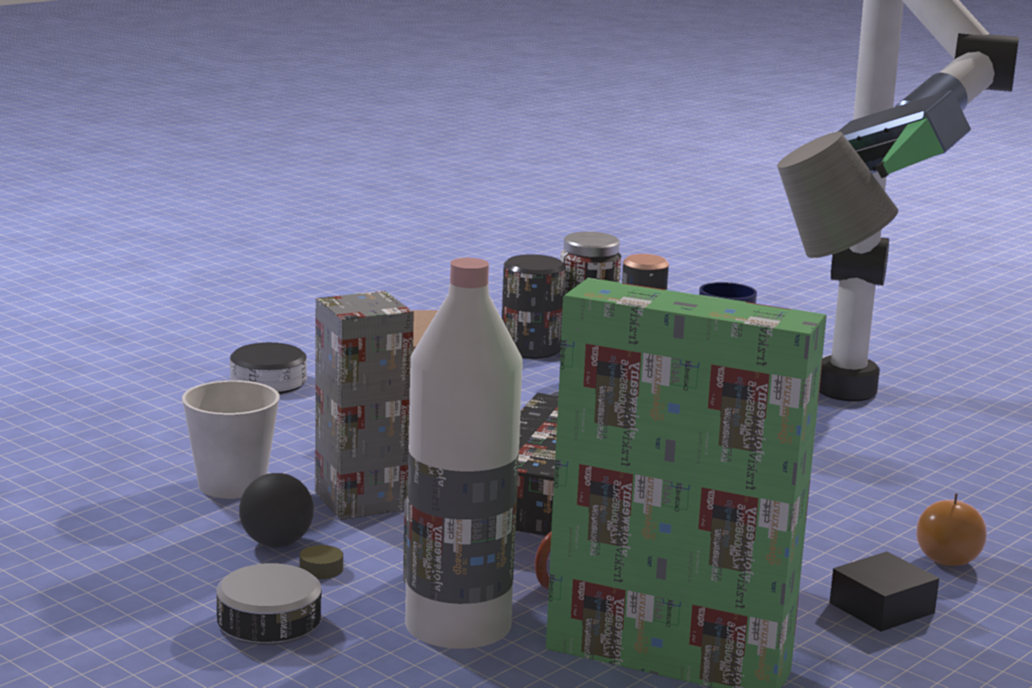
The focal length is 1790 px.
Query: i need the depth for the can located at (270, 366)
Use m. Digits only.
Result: 1.96
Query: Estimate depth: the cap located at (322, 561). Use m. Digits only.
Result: 1.55
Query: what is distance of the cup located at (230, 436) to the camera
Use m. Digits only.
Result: 1.67
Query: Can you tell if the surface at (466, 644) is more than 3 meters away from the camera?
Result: nope
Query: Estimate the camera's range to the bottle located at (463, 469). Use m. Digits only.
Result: 1.39
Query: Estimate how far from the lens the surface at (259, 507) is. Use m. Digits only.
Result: 1.57
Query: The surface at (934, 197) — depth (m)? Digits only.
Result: 2.96
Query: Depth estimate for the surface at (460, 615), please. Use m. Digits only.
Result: 1.43
